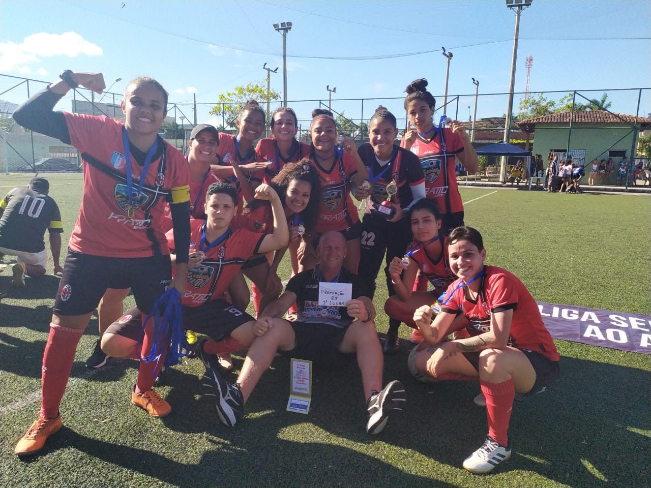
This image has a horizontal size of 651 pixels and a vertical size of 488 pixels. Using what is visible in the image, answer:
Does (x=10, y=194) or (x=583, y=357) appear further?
(x=10, y=194)

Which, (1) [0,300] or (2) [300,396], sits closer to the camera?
(2) [300,396]

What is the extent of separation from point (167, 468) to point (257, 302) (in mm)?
1894

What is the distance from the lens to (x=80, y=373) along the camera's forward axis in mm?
3172

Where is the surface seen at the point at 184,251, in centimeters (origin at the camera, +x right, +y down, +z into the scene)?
(-90, 5, 272)

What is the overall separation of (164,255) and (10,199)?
3858 millimetres

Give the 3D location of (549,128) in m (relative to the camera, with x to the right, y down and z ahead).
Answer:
(14.40, -7.44, 27.44)

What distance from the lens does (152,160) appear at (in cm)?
253

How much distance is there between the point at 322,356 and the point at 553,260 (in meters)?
5.22

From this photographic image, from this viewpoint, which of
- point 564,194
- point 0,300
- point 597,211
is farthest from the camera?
point 564,194

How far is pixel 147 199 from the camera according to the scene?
253 cm

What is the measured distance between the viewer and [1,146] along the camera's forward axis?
2530cm

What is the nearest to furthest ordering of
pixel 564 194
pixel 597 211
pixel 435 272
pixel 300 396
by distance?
pixel 300 396, pixel 435 272, pixel 597 211, pixel 564 194

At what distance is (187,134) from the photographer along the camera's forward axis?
1345 inches

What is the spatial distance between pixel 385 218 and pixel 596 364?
205 cm

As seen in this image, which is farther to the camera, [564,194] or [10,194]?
[564,194]

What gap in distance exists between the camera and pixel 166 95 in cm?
256

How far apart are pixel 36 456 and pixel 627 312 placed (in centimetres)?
521

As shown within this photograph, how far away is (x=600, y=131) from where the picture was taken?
84.1 ft

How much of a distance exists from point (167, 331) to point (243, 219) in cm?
122

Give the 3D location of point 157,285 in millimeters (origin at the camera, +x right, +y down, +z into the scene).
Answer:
(-1034, 255, 2625)

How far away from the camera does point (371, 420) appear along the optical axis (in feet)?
8.05

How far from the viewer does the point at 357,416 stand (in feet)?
8.93
